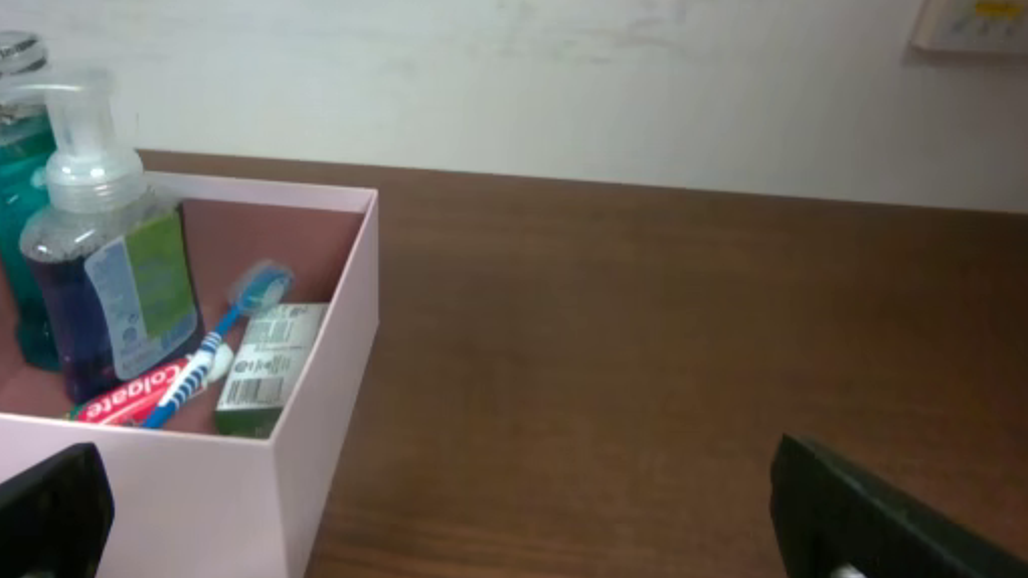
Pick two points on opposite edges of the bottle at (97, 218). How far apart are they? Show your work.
Real size ≈ 15.3 cm
Edges: (50, 73), (147, 369)
Apparent size = √((147 - 50)² + (369 - 73)²) = 311 px
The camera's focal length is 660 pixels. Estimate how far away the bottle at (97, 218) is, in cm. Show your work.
Depth = focal length × real size / apparent size = 660 × 15.3 / 311 = 32.5 cm
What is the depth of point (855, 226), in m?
0.554
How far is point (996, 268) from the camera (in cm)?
49.9
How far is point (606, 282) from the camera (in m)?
0.464
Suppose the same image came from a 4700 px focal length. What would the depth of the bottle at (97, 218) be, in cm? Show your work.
Depth = focal length × real size / apparent size = 4700 × 15.3 / 311 = 231.2 cm
